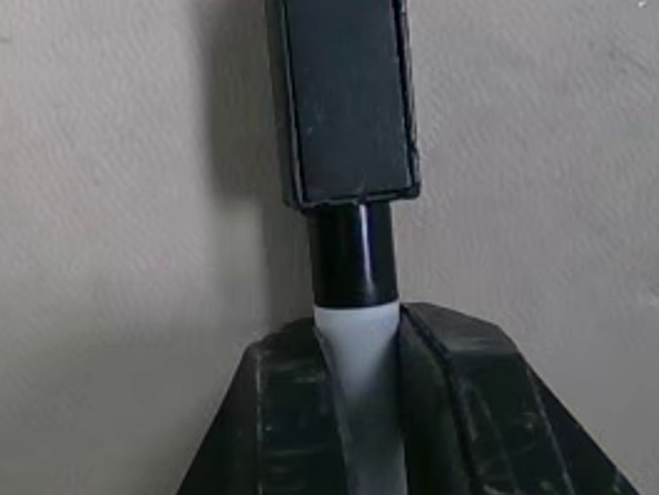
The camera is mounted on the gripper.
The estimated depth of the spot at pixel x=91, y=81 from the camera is 10 cm.
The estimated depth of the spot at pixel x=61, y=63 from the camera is 10 cm.
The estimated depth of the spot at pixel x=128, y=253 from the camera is 11 cm.
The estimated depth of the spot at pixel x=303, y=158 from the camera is 9 cm.
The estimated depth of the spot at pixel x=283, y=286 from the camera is 11 cm.
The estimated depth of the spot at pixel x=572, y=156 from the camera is 11 cm.
